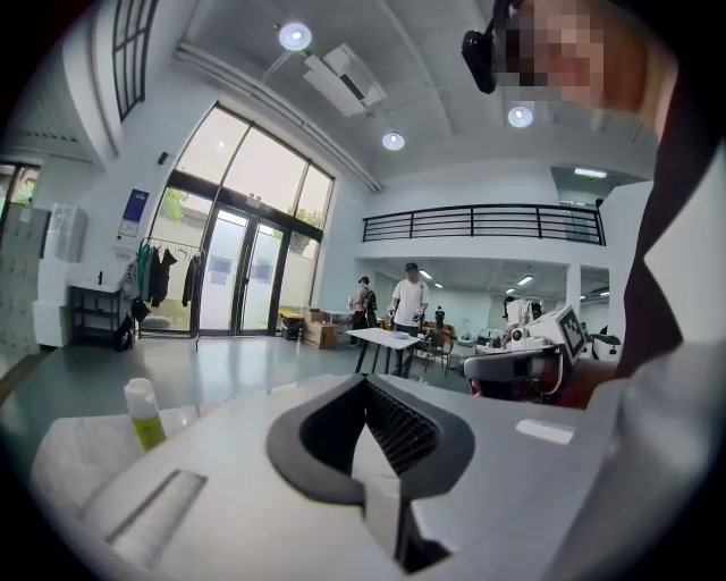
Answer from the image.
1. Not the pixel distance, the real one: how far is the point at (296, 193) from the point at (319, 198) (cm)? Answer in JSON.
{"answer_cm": 69.5}
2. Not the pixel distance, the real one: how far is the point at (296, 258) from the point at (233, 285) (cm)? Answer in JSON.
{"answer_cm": 149.0}
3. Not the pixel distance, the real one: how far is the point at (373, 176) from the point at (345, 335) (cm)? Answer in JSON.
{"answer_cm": 475.3}
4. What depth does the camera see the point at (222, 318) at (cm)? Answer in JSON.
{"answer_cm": 256.9}
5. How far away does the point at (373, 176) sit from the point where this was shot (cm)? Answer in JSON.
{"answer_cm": 474.5}
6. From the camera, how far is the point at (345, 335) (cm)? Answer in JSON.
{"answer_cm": 407.0}
